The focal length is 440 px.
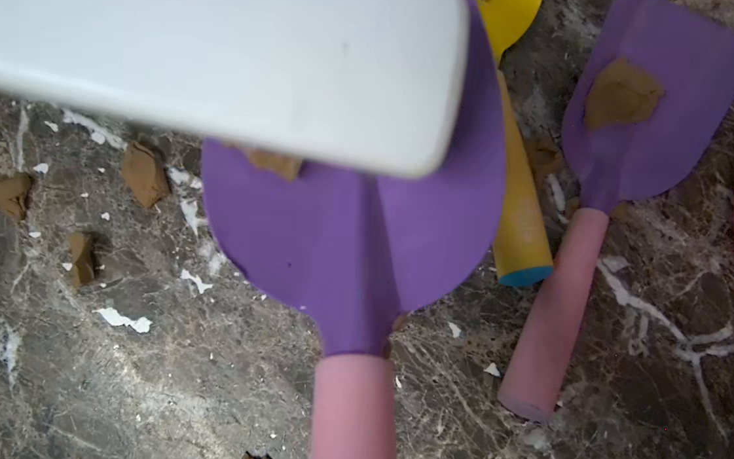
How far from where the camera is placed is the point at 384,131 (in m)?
0.085

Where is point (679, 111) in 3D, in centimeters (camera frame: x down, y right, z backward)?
(-5.2, 15.4, -23.7)

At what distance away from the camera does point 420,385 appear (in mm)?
228

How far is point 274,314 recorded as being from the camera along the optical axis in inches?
9.21

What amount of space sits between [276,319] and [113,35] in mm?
179

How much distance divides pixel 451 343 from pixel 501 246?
55 millimetres

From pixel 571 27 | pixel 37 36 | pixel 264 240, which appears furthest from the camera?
pixel 571 27

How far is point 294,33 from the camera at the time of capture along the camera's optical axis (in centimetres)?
7.8

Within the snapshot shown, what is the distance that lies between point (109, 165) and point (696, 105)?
0.306 metres

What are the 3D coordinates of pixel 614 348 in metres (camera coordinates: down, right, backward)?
(0.060, 0.130, -0.232)

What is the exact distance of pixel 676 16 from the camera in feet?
0.788

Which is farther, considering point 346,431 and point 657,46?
point 657,46

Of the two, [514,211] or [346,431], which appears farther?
[514,211]

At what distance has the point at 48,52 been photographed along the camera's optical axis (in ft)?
0.224

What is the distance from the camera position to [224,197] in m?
0.100

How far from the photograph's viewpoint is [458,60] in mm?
87
